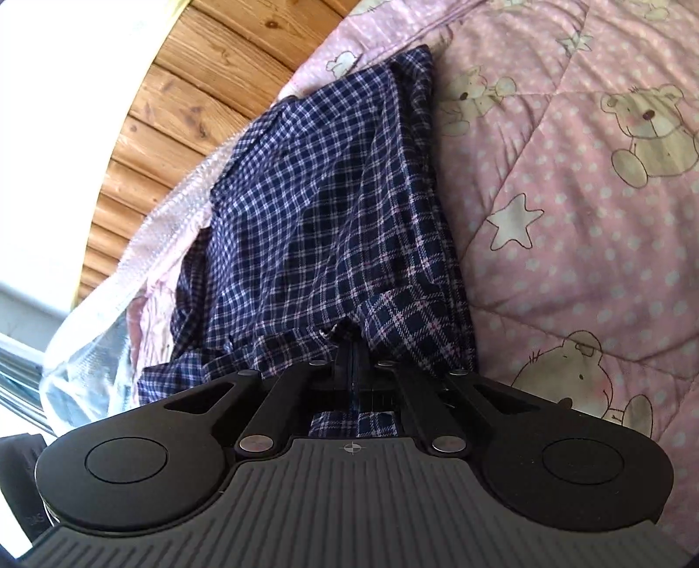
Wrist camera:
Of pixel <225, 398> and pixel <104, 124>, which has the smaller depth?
pixel <225, 398>
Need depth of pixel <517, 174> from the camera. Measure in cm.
roughly 13.8 centimeters
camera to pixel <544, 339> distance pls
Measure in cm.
roughly 10.7 centimeters
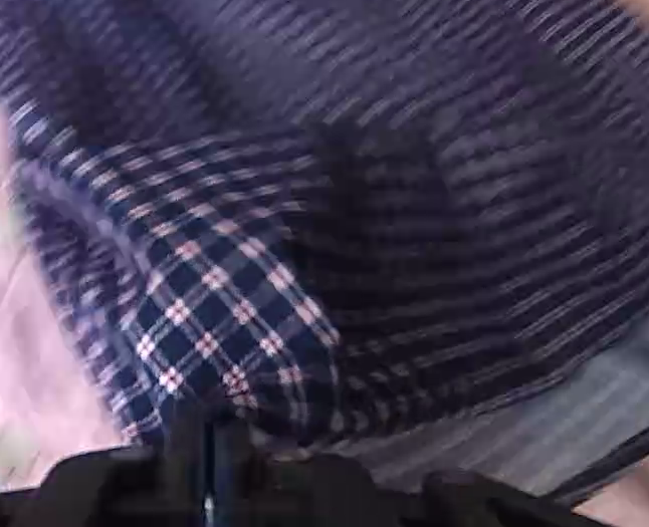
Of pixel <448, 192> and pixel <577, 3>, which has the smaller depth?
pixel <448, 192>
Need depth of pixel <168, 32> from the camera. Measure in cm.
roughly 37.4 centimeters
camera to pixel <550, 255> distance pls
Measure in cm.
roughly 33.7 centimeters
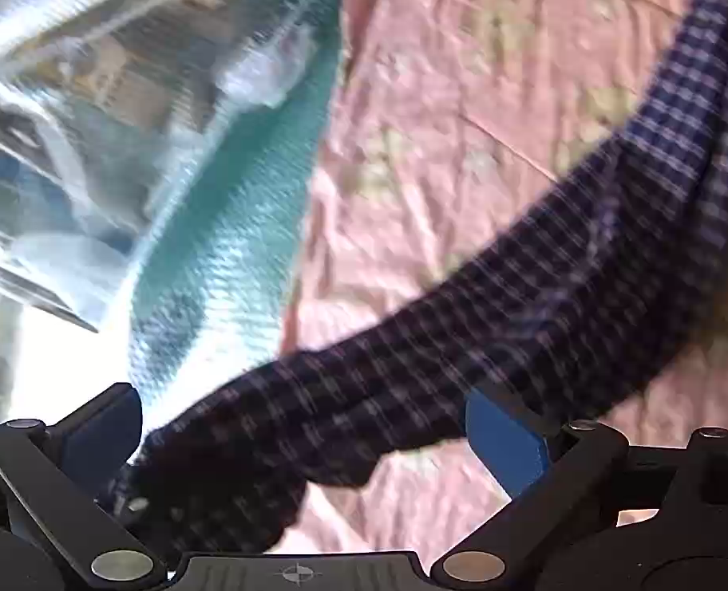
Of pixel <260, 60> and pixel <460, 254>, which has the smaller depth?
pixel <460, 254>
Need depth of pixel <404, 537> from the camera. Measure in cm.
roughly 34.3 centimeters
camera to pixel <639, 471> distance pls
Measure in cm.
roughly 8.4 centimeters
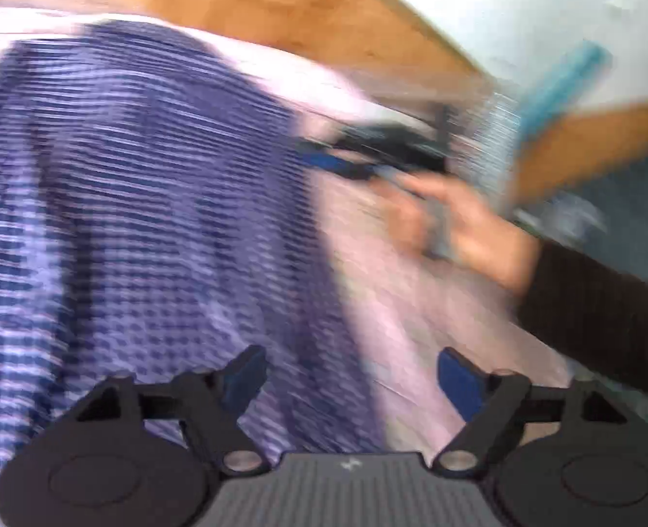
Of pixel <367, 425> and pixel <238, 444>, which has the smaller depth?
pixel <238, 444>
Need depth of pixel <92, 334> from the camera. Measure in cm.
roughly 18.2 centimeters
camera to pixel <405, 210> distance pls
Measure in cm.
roughly 36.6 centimeters
